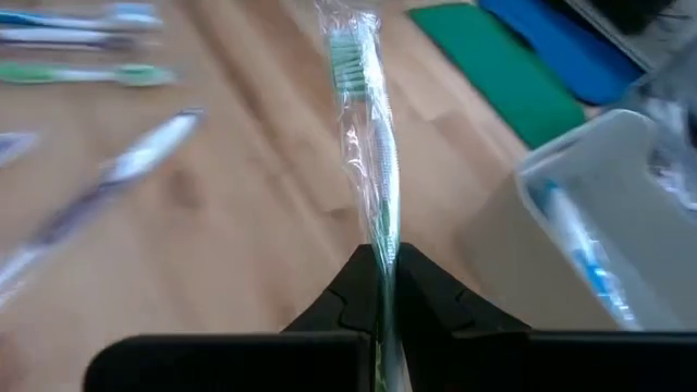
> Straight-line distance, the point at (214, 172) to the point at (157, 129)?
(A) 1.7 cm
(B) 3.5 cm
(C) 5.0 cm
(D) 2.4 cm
C
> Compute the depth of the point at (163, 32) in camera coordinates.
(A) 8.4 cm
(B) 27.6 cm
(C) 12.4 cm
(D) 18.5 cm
B
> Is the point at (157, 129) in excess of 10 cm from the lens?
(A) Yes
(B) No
A
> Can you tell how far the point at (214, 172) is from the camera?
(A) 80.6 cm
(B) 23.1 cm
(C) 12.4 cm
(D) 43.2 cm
B
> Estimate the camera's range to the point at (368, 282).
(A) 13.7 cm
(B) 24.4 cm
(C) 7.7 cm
C
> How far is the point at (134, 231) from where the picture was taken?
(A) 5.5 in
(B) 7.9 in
B
